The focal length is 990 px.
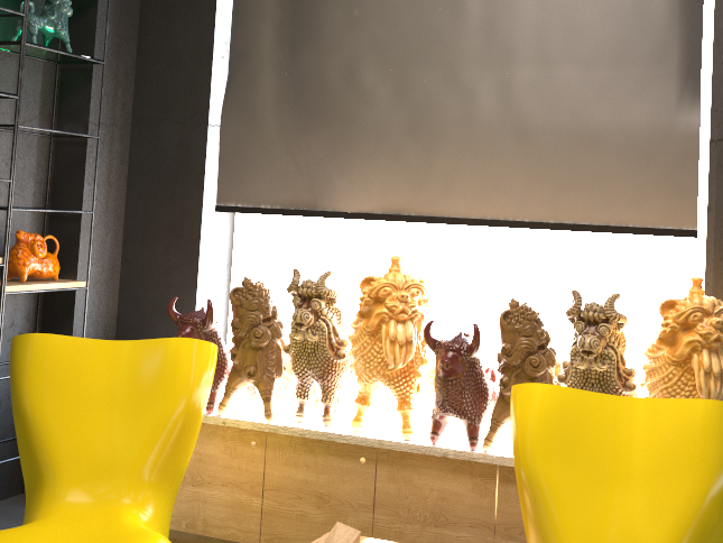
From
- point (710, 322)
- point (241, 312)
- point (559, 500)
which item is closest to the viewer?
point (559, 500)

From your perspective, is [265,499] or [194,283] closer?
[265,499]

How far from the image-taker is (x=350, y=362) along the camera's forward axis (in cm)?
383

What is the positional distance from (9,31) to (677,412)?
3.26 meters

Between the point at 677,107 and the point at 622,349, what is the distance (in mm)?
1052

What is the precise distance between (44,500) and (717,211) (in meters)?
2.44

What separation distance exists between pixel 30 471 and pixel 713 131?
267 centimetres

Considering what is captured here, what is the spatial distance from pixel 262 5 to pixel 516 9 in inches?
48.2

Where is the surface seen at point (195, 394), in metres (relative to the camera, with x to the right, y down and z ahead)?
(-0.53, 0.39, 3.33)

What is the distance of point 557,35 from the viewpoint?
156 inches

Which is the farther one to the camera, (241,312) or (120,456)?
(241,312)

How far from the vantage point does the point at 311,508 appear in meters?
3.80

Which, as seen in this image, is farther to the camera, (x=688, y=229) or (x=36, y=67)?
(x=36, y=67)

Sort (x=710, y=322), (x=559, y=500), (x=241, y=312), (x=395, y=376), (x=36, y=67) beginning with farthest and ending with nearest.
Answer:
(x=36, y=67) → (x=241, y=312) → (x=395, y=376) → (x=710, y=322) → (x=559, y=500)

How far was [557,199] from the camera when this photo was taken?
3.98m

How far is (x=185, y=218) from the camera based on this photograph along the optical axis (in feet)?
15.5

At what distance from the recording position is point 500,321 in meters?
3.40

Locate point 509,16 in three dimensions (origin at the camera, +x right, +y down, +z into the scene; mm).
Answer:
(617, -1066, 4039)

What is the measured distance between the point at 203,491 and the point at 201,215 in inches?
51.7

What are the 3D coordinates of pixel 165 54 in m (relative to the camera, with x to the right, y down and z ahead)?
(-0.94, -1.04, 4.77)

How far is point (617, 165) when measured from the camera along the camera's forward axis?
3.87 m

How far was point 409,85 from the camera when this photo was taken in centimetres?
423

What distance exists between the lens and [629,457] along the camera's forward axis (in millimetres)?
2645
